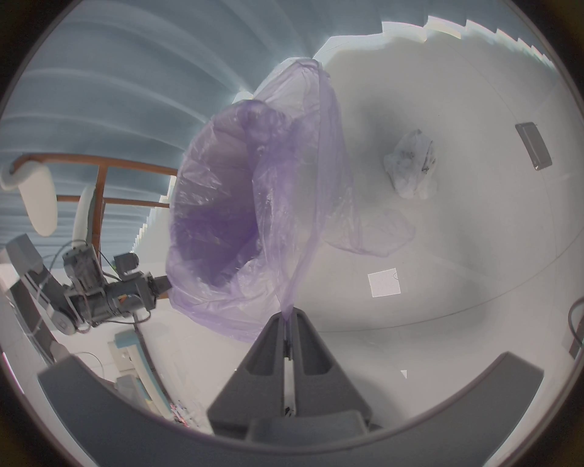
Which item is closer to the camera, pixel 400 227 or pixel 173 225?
pixel 173 225

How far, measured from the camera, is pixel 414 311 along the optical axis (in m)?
0.227

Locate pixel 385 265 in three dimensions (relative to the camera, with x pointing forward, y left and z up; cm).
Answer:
(26.2, -17.4, -6.0)

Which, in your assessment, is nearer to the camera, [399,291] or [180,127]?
[399,291]

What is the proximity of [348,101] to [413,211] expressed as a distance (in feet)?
0.946

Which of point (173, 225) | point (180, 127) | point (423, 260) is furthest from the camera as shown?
point (180, 127)

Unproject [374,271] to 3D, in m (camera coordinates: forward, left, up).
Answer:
(0.272, -0.157, -0.073)

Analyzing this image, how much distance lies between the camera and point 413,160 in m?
0.198

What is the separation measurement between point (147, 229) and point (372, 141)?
1542mm

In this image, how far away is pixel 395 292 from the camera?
9.80 inches

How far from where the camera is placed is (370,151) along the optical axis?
280 millimetres

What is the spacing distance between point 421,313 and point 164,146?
3.278ft

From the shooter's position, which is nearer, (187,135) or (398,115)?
(398,115)

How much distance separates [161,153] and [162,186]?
9.49 inches

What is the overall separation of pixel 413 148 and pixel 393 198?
0.098 metres

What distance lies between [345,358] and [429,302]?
0.220 meters

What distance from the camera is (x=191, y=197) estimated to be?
0.205 meters

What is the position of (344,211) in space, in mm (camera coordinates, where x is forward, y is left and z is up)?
(308, -108, 45)

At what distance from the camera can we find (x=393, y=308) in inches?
9.80

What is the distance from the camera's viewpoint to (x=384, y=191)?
26.8cm

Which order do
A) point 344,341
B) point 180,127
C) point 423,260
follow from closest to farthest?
1. point 423,260
2. point 344,341
3. point 180,127

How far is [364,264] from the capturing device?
0.928 ft

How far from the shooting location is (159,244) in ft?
2.716
